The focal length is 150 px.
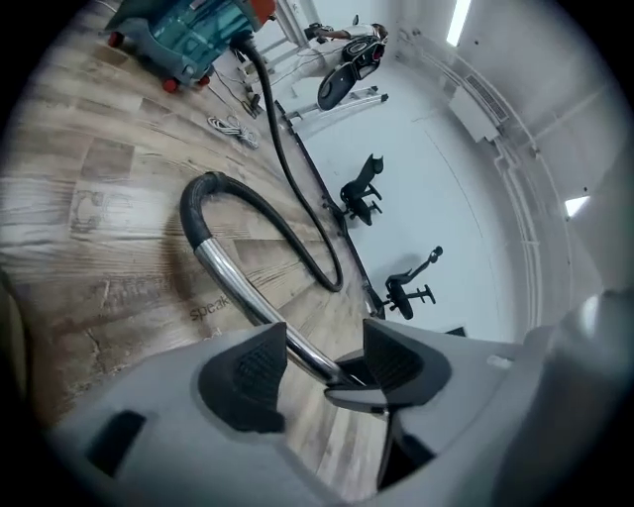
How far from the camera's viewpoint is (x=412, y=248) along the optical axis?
2011mm

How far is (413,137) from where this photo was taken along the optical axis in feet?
6.160

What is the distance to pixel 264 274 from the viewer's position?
413 millimetres

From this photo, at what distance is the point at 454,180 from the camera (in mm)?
1756

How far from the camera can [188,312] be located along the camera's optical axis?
18.5cm

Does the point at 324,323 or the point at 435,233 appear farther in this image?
the point at 435,233

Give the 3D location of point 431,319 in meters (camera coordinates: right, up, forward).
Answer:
(1.719, -1.079, 1.933)

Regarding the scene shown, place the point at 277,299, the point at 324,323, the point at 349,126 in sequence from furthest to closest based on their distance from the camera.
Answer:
the point at 349,126
the point at 324,323
the point at 277,299

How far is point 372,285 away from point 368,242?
672 mm

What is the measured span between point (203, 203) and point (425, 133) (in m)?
3.134

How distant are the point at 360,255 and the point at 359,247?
13.7 centimetres

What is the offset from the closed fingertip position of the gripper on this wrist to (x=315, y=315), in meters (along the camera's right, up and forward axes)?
(-0.037, -0.214, 0.483)

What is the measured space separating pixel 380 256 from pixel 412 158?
165.4 cm

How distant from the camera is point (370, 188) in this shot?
1.906 metres

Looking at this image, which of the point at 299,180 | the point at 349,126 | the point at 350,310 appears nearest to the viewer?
the point at 350,310

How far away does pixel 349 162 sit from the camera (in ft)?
7.227

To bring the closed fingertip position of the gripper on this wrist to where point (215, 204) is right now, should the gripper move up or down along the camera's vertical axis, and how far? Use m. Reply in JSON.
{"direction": "up", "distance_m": 0.174}

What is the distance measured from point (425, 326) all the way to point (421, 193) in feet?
6.815

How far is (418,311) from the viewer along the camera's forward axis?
1993 mm

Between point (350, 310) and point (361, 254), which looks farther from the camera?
point (361, 254)

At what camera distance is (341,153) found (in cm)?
222.9

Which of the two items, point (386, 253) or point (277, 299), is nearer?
point (277, 299)

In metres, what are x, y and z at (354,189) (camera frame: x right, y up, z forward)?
(0.396, 0.775, 1.775)

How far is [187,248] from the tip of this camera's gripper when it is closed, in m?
0.293

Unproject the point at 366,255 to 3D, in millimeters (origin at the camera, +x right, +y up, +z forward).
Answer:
(658, -72, 2207)

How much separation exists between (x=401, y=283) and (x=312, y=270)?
1446 millimetres

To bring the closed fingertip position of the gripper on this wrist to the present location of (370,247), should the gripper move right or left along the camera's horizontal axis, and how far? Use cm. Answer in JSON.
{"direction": "right", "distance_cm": 72.0}
